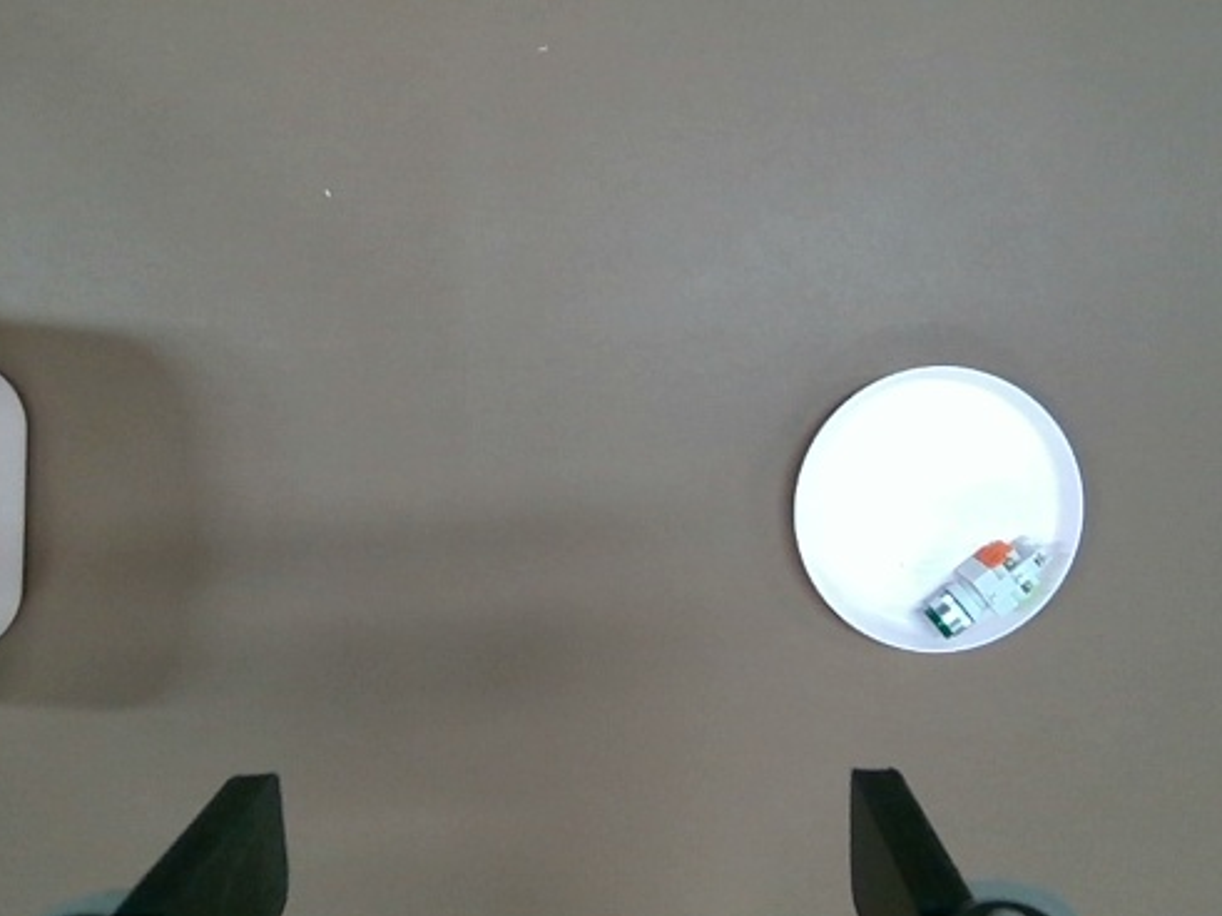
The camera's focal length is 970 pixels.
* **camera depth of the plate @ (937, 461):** 62.7 centimeters
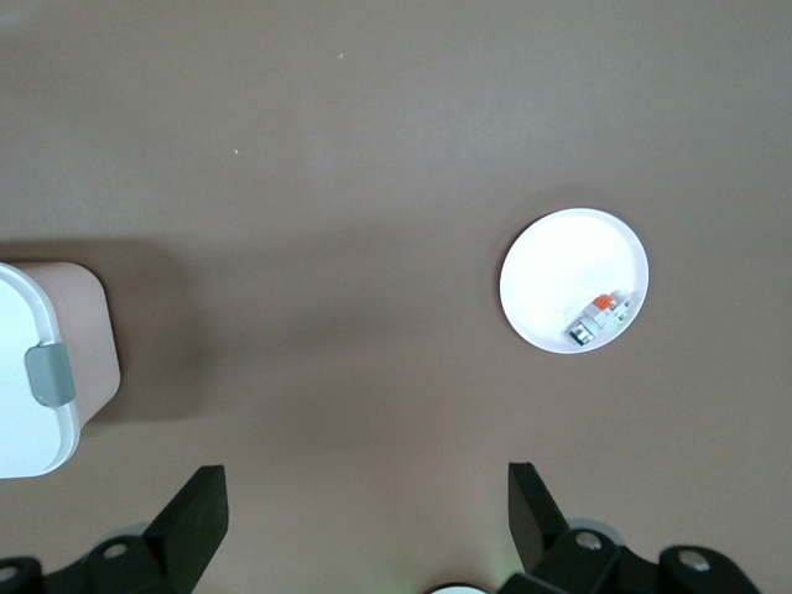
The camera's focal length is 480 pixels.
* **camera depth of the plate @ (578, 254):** 60.0 centimeters
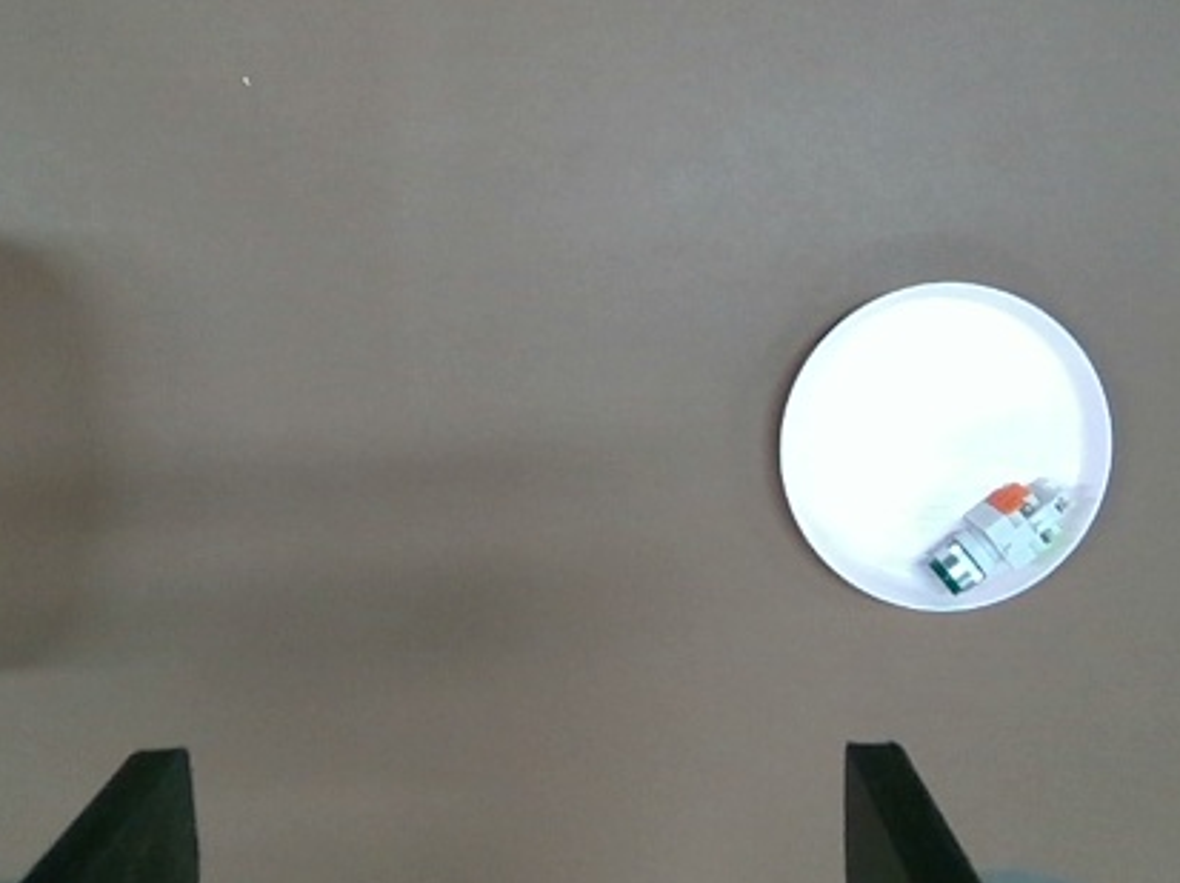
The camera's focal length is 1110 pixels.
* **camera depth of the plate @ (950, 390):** 62.7 centimeters
